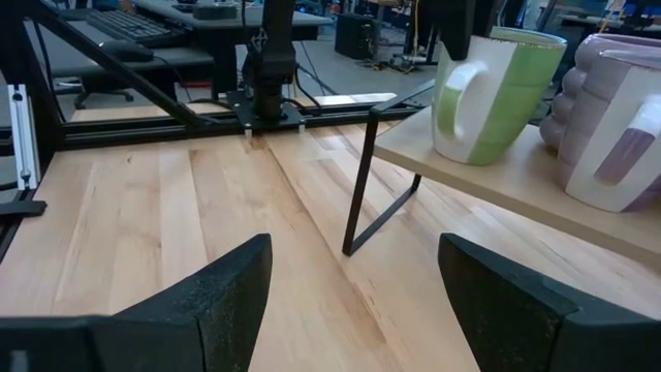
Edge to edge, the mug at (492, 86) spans 8 cm.
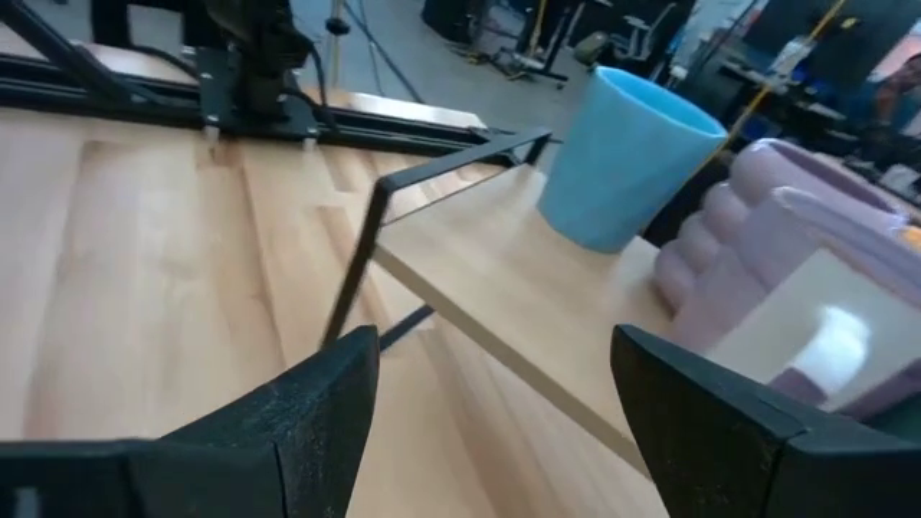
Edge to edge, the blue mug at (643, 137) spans 7 cm.
